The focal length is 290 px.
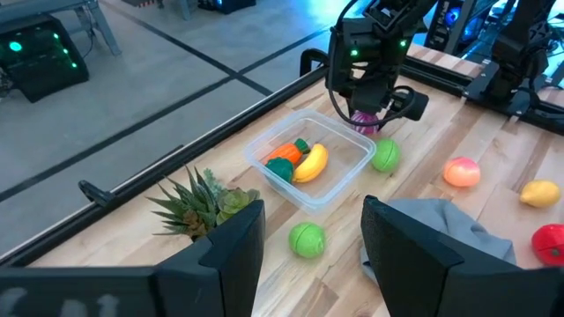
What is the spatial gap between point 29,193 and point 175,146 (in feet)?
2.657

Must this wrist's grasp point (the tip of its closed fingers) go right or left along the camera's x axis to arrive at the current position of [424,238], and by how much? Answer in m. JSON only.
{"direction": "right", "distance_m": 0.025}

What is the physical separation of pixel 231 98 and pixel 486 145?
182.4cm

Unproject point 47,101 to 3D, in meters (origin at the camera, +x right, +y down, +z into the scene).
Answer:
(-1.811, -0.455, 2.150)

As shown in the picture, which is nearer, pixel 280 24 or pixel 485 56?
pixel 485 56

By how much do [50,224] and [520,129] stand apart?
75.16 inches

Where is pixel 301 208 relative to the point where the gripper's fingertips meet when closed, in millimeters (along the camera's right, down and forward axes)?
(18, 59, 363)

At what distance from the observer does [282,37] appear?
2.828 metres

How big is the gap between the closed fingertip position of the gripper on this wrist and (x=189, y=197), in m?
0.286

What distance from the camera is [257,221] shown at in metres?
0.088

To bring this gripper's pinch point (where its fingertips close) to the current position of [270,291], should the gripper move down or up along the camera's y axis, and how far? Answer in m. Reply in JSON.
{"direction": "down", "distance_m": 0.156}

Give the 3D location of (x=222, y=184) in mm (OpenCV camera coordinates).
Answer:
(-111, 42, 512)

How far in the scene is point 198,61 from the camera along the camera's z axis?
254.0 centimetres

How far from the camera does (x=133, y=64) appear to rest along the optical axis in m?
2.521

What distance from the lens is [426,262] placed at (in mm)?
64

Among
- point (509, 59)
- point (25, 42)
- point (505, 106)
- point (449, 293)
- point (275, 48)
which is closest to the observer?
point (449, 293)

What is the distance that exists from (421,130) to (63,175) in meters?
1.895

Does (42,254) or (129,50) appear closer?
(42,254)

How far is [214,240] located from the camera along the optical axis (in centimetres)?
7.1

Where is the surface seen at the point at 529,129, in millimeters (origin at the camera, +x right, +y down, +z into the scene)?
(508, -65, 586)

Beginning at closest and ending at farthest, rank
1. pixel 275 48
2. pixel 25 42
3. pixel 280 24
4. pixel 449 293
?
pixel 449 293, pixel 25 42, pixel 275 48, pixel 280 24

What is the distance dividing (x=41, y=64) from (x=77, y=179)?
3.629 feet

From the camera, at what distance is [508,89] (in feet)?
1.935

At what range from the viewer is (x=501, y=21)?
232.1 centimetres

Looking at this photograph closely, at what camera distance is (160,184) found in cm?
51.3

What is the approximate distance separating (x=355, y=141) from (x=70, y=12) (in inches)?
123.93

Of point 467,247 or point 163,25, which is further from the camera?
point 163,25
